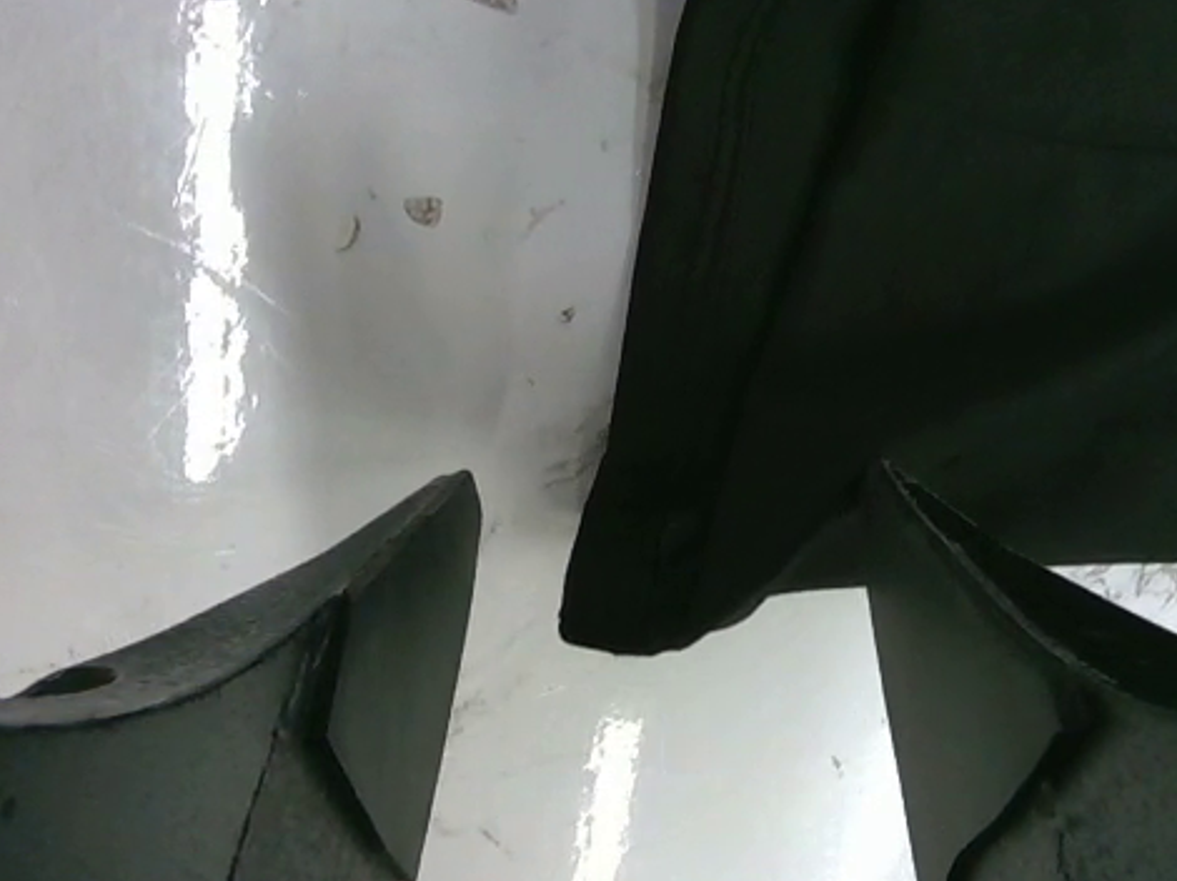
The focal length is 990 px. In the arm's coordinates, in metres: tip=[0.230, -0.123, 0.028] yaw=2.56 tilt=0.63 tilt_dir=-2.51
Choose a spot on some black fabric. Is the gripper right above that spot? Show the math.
Black fabric: pixel (1053, 208)
Spot straight below the gripper: (641, 460)
Error right in the picture ≈ 0.072 m
Error up in the picture ≈ 0.039 m
Picture right, in the arm's axes = (cos(yaw), sin(yaw)) = (cos(2.56), sin(2.56)) = (-0.836, 0.549)
Picture up, in the arm's axes = (-sin(yaw), cos(yaw)) = (-0.549, -0.836)
Move = error right × picture right + error up × picture up = 0.072 × (-0.836, 0.549) + 0.039 × (-0.549, -0.836) = (-0.082, 0.007) m
New position = tip + move = (0.230, -0.123) + (-0.082, 0.007) = (0.148, -0.116) m
Distance to move = √((-0.082)² + 0.007²) = 0.082 m
Lined up (within 0.02 m)? 0.082 ≥ 0.02, so no
